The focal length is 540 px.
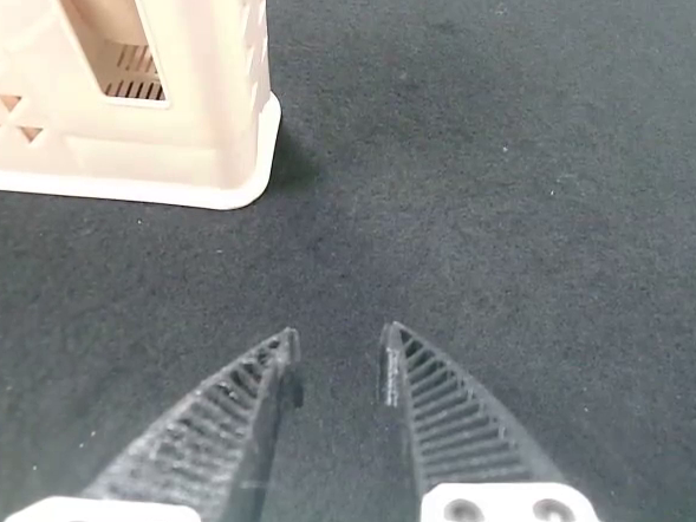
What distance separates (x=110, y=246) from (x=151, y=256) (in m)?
0.017

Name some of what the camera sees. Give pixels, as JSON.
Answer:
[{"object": "basket", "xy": [143, 85]}]

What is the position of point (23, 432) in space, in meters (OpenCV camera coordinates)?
(-0.109, 0.057, 0.178)

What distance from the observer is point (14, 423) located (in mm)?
179

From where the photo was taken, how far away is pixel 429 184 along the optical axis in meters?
0.226

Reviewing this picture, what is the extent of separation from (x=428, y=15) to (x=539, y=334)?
16.8cm

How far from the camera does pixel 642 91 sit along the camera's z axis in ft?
0.832

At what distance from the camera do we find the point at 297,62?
253mm

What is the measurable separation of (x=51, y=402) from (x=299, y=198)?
4.59 inches

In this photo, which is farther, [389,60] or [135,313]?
[389,60]

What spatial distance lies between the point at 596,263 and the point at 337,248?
0.102 m

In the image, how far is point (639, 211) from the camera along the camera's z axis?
0.225m

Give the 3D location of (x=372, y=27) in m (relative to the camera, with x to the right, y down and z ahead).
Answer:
(0.012, -0.115, 0.264)

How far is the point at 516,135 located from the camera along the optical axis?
23.9 centimetres

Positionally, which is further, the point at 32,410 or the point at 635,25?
the point at 635,25

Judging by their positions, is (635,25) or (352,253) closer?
(352,253)

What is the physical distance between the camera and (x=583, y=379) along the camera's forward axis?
0.638 feet

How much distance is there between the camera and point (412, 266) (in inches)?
8.28
